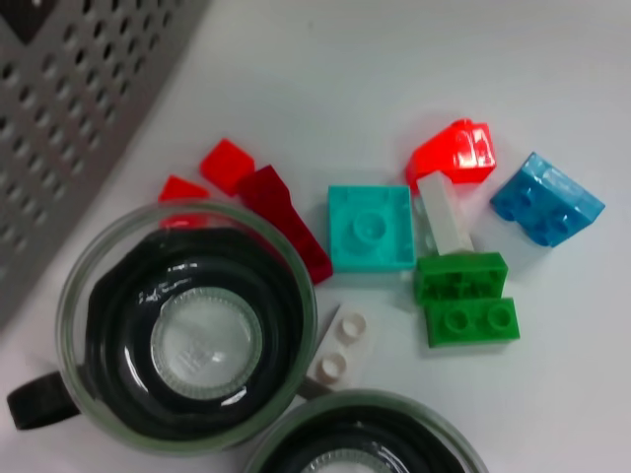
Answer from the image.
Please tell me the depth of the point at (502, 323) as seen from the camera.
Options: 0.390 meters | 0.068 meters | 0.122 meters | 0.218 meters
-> 0.218 meters
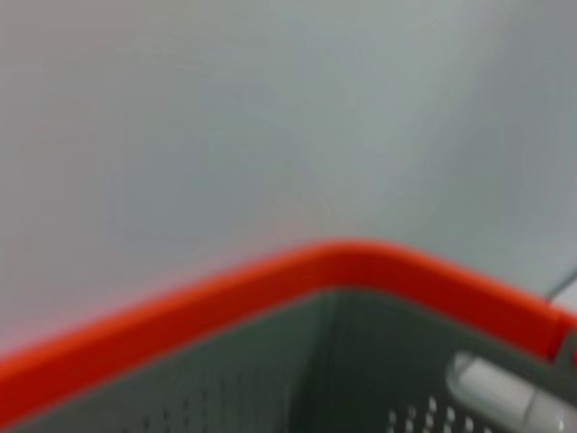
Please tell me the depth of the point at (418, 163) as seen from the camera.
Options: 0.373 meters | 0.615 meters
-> 0.373 meters
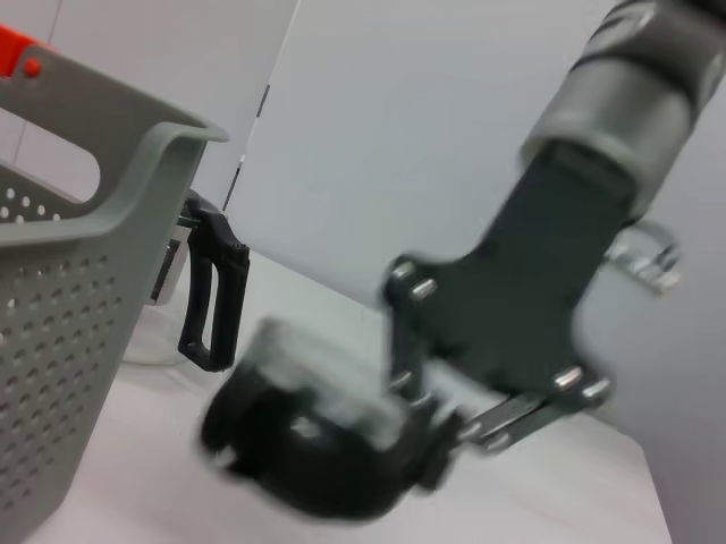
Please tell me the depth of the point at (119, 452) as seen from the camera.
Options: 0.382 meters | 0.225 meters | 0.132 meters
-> 0.382 meters
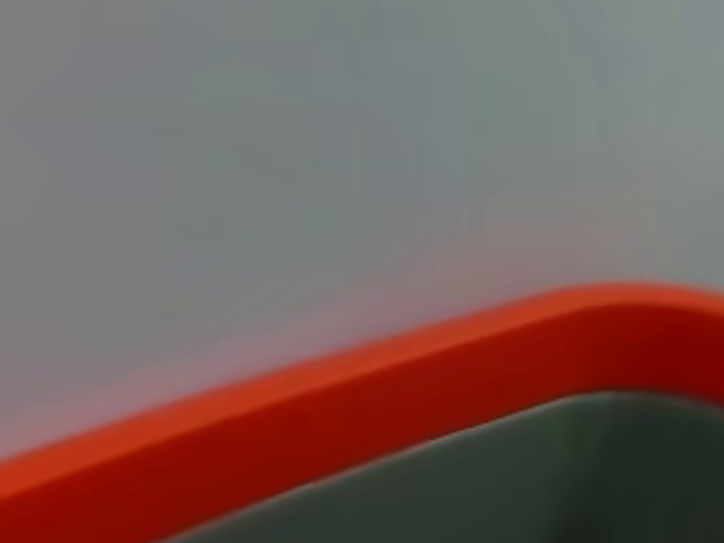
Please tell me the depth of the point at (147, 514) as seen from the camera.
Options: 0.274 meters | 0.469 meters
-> 0.274 meters
